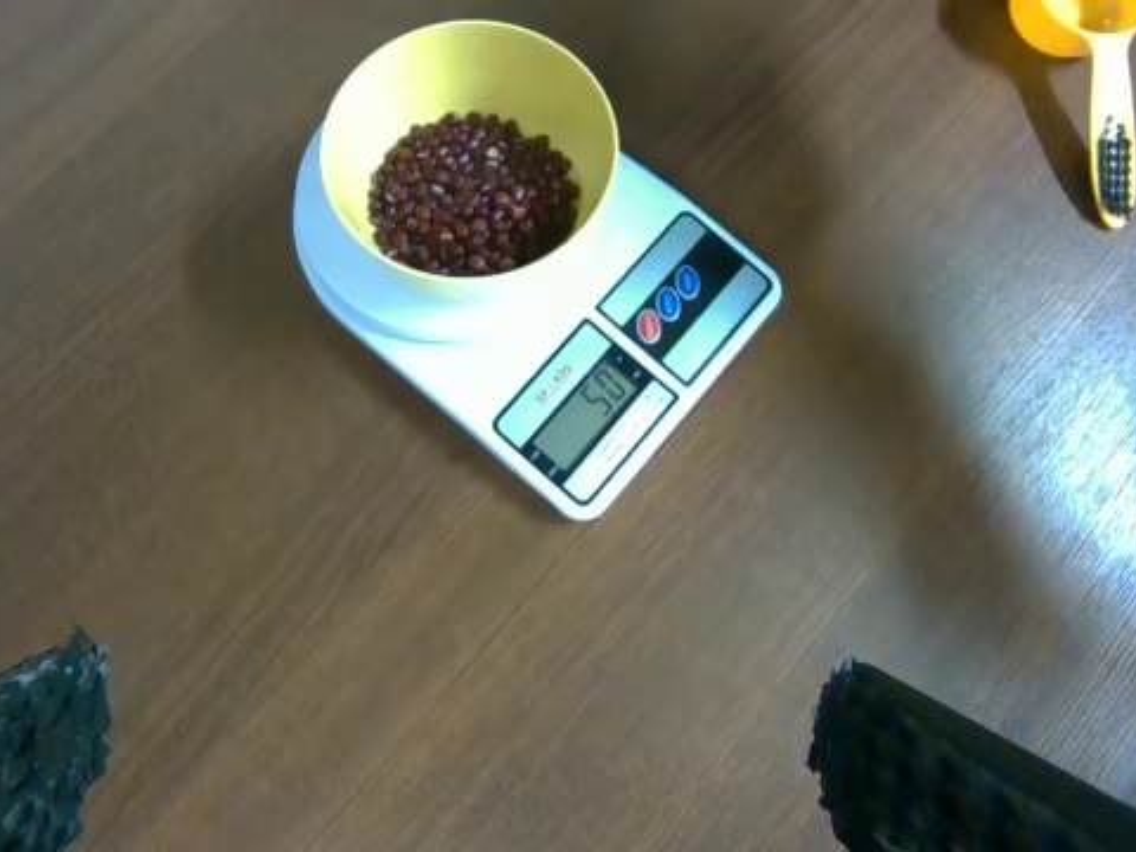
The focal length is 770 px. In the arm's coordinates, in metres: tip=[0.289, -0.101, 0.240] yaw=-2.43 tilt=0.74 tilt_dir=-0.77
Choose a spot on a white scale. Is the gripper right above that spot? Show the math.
White scale: at (571, 377)
Going straight down, the gripper lands at: (513, 665)
Offset right in the picture ≈ 0.026 m
Offset up in the picture ≈ 0.125 m
Picture right, in the arm's axes = (cos(yaw), sin(yaw)) = (cos(-2.43), sin(-2.43)) = (-0.757, -0.653)
Picture up, in the arm's axes = (-sin(yaw), cos(yaw)) = (0.653, -0.757)
Move = offset right × picture right + offset up × picture up = 0.026 × (-0.757, -0.653) + 0.125 × (0.653, -0.757) = (0.062, -0.112) m
Goal = tip + move = (0.289, -0.101) + (0.062, -0.112) = (0.351, -0.213) m
Distance to move = √(0.062² + (-0.112)²) = 0.128 m
Lined up (within 0.02 m)? 0.128 ≥ 0.02, so no
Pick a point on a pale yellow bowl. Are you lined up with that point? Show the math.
Pale yellow bowl: at (465, 67)
Going straight down, the gripper lands at: (513, 665)
Offset right in the picture ≈ -0.020 m
Offset up in the picture ≈ 0.252 m
Picture right, in the arm's axes = (cos(yaw), sin(yaw)) = (cos(-2.43), sin(-2.43)) = (-0.757, -0.653)
Picture up, in the arm's axes = (-sin(yaw), cos(yaw)) = (0.653, -0.757)
Move = offset right × picture right + offset up × picture up = -0.020 × (-0.757, -0.653) + 0.252 × (0.653, -0.757) = (0.180, -0.178) m
Goal = tip + move = (0.289, -0.101) + (0.180, -0.178) = (0.469, -0.279) m
Distance to move = √(0.180² + (-0.178)²) = 0.253 m
Lined up (within 0.02 m)? 0.253 ≥ 0.02, so no
